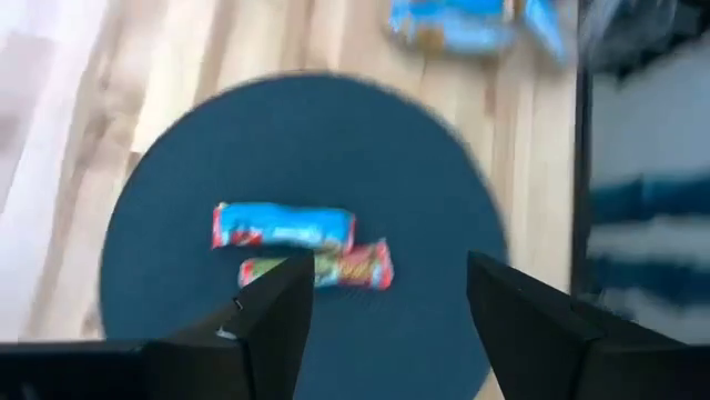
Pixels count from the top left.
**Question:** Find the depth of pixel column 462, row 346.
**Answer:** It's about 34.2 cm away.

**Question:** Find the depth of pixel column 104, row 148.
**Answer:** It's about 32.9 cm away.

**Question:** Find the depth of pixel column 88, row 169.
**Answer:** It's about 32.3 cm away.

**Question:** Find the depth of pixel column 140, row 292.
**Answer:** It's about 31.1 cm away.

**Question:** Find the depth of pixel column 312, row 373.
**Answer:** It's about 32.0 cm away.

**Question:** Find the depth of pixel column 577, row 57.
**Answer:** It's about 40.9 cm away.

